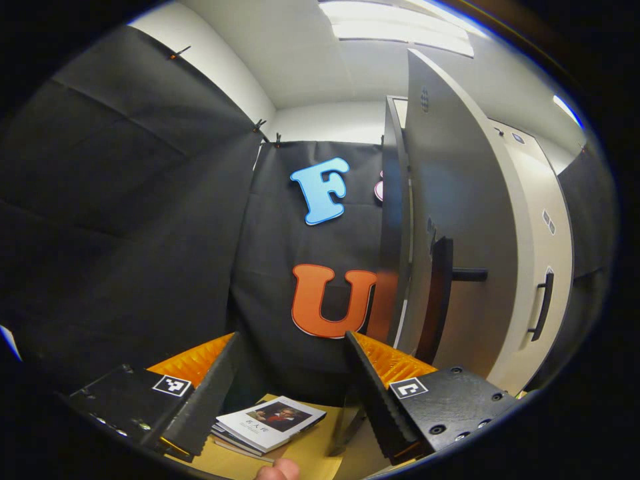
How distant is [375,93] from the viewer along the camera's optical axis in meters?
1.434

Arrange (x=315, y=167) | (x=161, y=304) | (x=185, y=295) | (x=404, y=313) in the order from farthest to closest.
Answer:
(x=315, y=167)
(x=185, y=295)
(x=161, y=304)
(x=404, y=313)

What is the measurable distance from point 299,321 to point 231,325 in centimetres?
27.9

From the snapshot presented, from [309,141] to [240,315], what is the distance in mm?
996

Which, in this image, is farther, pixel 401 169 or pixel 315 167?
pixel 315 167

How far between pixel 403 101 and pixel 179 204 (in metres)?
0.705

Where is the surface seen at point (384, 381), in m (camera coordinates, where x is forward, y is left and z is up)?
(0.076, -0.032, -0.075)

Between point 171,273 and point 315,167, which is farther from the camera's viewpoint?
point 315,167

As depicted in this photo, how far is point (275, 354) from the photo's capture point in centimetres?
71.0

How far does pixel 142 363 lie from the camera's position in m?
0.335

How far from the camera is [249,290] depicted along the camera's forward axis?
2.524ft

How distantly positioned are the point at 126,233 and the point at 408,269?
612 mm

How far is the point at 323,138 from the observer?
4.989 feet

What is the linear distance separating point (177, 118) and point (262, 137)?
0.572 meters

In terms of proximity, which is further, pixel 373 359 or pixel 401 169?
pixel 401 169

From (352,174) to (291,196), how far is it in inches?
11.89

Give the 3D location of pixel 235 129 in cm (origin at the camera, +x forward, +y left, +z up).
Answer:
(72.1, 33.8, 52.3)

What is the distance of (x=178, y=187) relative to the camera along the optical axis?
0.509 metres

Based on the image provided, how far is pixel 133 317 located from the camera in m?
0.350

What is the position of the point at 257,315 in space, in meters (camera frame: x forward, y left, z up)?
(0.745, 0.237, -0.330)

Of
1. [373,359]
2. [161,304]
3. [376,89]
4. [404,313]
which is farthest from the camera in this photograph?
[376,89]

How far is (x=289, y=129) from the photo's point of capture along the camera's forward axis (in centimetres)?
161.1

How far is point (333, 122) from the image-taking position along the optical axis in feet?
5.059
